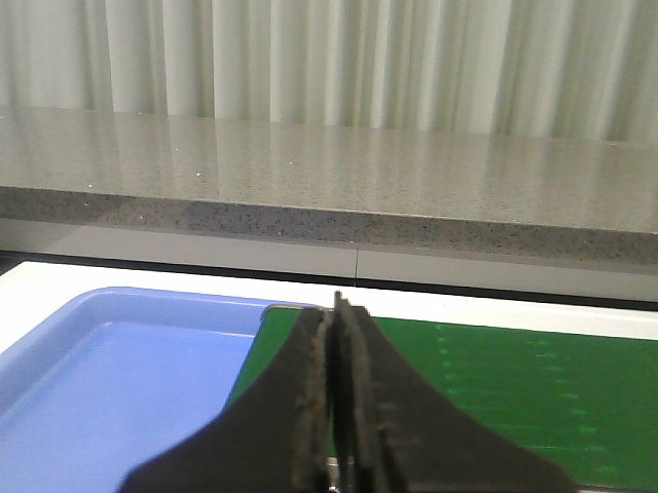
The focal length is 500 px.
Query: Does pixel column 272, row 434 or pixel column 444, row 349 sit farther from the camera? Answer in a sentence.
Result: Comparing pixel column 272, row 434 with pixel column 444, row 349, the object at greater depth is pixel column 444, row 349.
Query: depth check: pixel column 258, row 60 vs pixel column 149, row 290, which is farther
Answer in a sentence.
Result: Given pixel column 258, row 60 and pixel column 149, row 290, the farther one from the lens is pixel column 258, row 60.
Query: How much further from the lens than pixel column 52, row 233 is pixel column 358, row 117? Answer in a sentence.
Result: The additional distance from the camera to pixel column 358, row 117, beyond pixel column 52, row 233, is 0.485 meters.
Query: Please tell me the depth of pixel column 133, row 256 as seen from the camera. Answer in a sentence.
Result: The picture puts pixel column 133, row 256 at a depth of 0.624 meters.
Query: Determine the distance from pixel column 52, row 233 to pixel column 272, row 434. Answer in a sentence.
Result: The actual distance between pixel column 52, row 233 and pixel column 272, row 434 is close to 0.644 meters.
